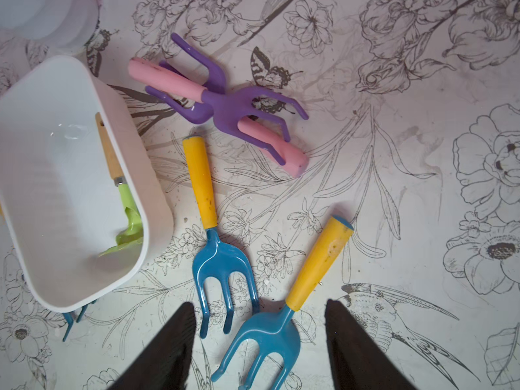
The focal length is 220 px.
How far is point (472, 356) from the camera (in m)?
0.216
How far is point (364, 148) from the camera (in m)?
0.239
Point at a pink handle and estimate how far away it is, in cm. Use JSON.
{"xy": [148, 73], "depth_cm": 25.5}
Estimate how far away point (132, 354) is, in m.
0.289
